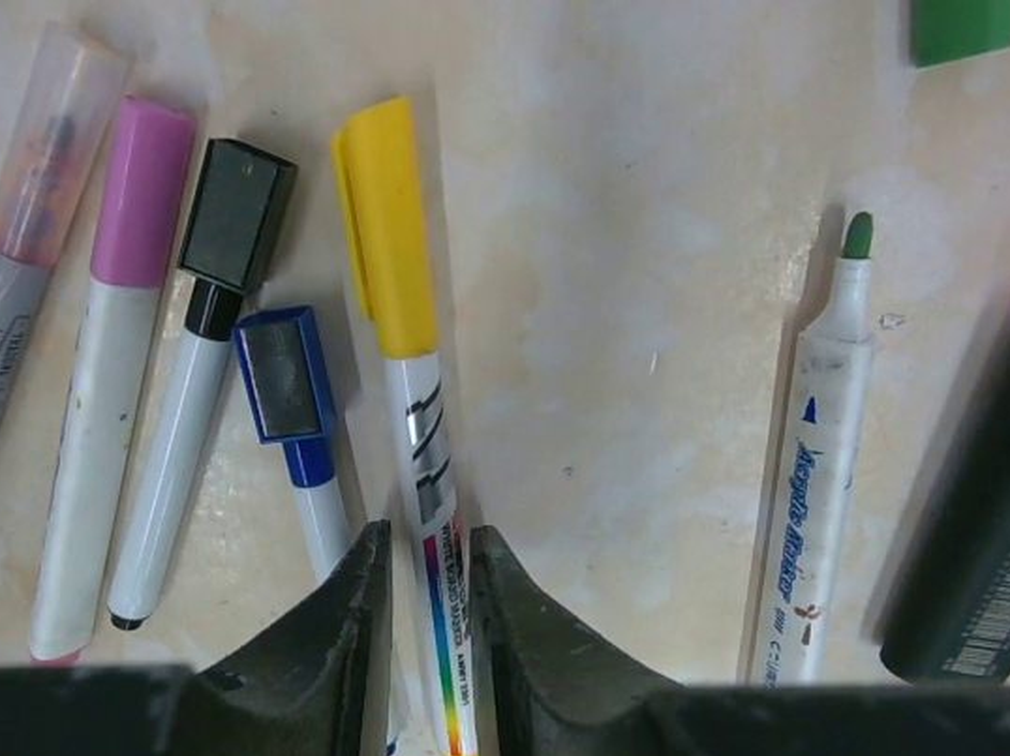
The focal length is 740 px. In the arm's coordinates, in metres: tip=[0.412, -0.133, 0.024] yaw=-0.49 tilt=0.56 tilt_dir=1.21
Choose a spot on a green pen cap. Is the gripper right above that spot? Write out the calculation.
Green pen cap: at (948, 42)
Where the gripper would land: (434, 545)
Gap right in the image ≈ 0.080 m
Gap up in the image ≈ 0.088 m
Image right, in the arm's axes = (cos(yaw), sin(yaw)) = (cos(-0.49), sin(-0.49)) = (0.882, -0.471)
Image up, in the arm's axes = (-sin(yaw), cos(yaw)) = (0.471, 0.882)
Move = gap right · image right + gap up · image up = 0.080 · (0.882, -0.471) + 0.088 · (0.471, 0.882) = (0.112, 0.040) m
New position = tip + move = (0.412, -0.133) + (0.112, 0.040) = (0.524, -0.093) m
Length of the move = √(0.112² + 0.040²) = 0.119 m
Lined up (within 0.02 m)? 0.119 ≥ 0.02, so no
